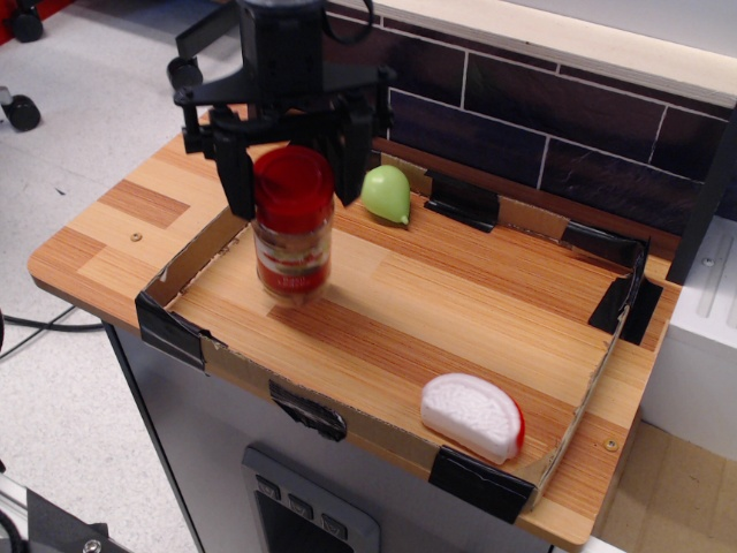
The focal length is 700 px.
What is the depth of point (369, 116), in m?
0.335
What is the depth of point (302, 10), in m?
0.288
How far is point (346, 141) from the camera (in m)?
0.339
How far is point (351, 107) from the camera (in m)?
0.338
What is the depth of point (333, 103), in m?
0.350
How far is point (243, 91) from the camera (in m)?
0.321
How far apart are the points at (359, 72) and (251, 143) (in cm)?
6.2
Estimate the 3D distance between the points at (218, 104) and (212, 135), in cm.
1.5
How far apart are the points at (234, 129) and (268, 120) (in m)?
0.018
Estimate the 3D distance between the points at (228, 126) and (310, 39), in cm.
5.6
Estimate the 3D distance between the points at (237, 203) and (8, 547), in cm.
17.6
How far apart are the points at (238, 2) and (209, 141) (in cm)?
6.8
